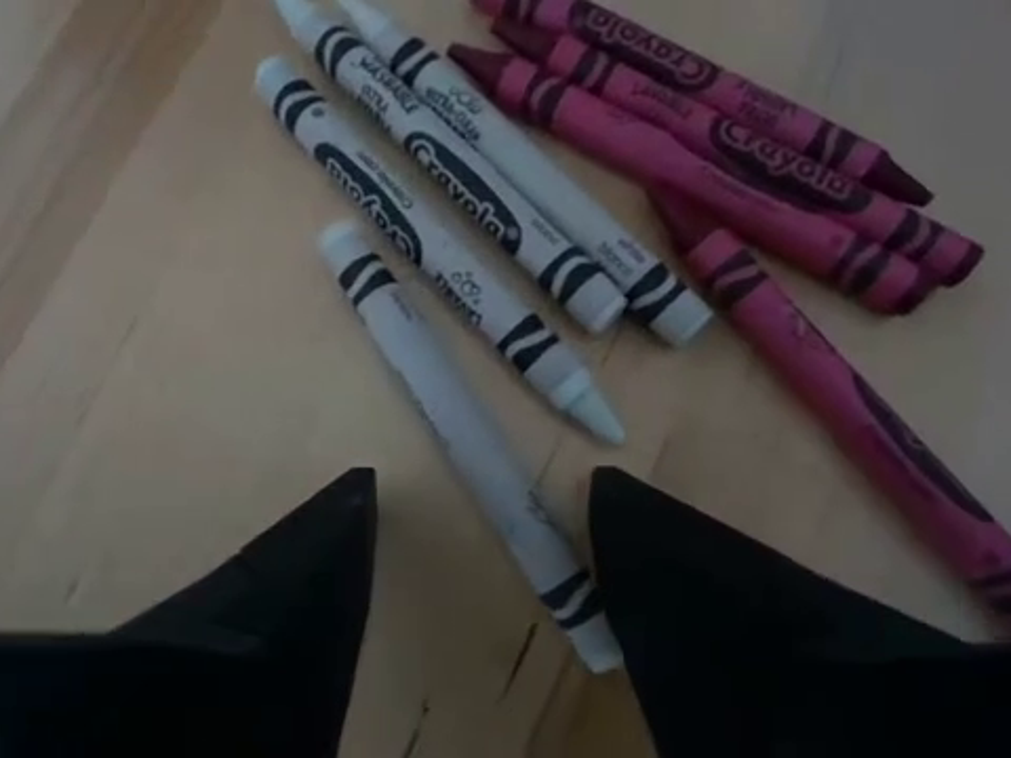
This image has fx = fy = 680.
Figure out the length of the silvery-grey crayon at pixel (498,481). (in cm) Digits only.
8.7

How far away from the viewer does the silvery-grey crayon at pixel (498,481) sit in cm? Digits only.
11.1

depth of the silvery crayon at pixel (666,308)
(in cm) Digits only.
11.2

What's the distance from my viewpoint to the magenta crayon at pixel (658,55) in cm? Digits only.
12.2

